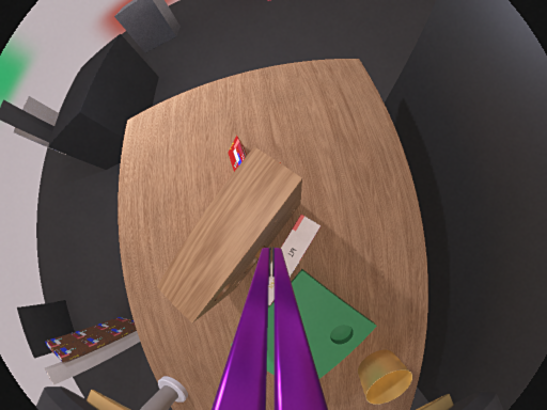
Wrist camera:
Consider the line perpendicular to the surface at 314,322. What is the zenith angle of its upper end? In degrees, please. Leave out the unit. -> 0
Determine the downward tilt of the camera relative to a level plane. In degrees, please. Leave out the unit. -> 79
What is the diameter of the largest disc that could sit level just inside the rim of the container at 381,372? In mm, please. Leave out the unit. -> 93
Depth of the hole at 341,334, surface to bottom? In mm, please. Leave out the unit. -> 16
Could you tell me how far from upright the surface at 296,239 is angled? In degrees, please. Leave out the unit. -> 90
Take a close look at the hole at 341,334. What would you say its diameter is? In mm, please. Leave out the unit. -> 44
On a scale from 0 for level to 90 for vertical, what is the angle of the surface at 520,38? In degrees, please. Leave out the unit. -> 90
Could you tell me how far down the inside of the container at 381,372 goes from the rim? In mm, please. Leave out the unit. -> 78
